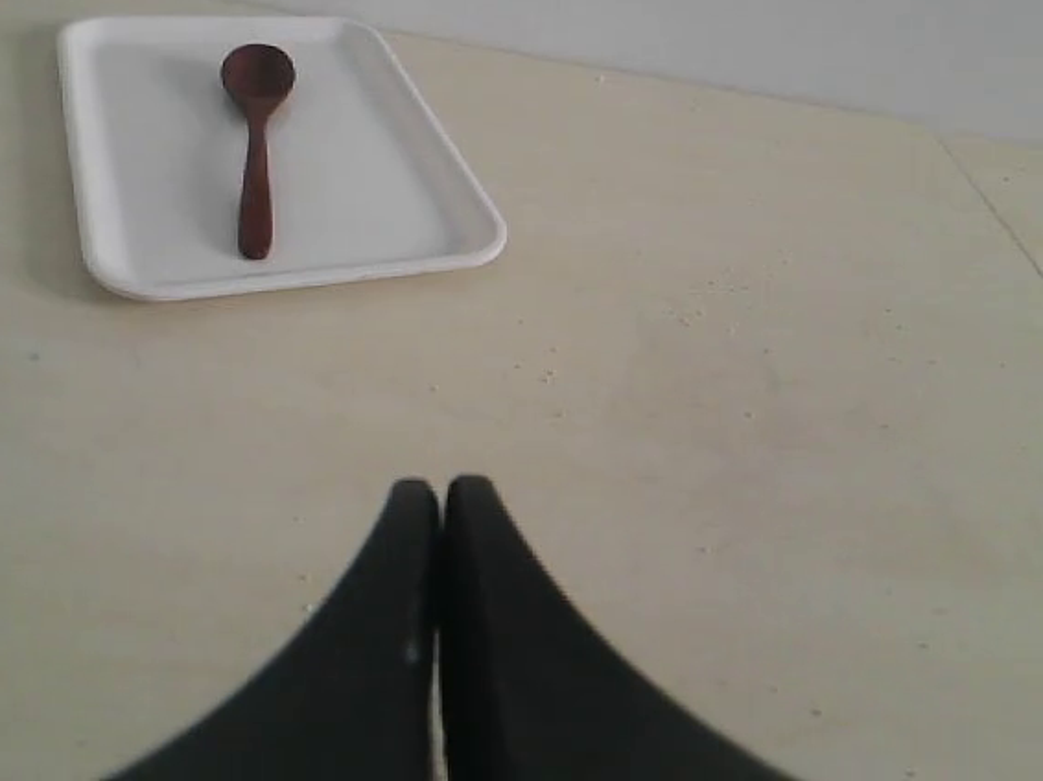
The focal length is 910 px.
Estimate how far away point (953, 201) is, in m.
0.588
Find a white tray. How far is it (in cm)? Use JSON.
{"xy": [376, 199], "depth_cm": 47.7}
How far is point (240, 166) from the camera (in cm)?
47.7
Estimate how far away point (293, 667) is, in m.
0.074
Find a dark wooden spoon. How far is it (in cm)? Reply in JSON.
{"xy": [258, 72], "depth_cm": 53.2}
